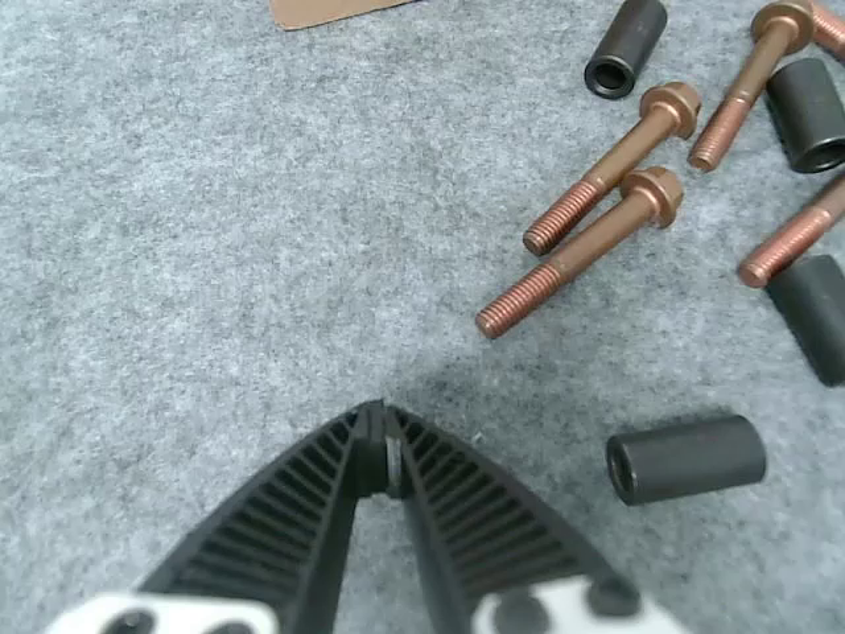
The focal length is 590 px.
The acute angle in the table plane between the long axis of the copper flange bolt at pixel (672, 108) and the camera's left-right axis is 40 deg.
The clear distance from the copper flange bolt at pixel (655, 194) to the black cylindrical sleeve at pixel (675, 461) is 0.041 metres.
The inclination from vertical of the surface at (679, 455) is 88 deg.
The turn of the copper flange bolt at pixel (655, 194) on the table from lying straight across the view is 33 deg.
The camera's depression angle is 66 deg.
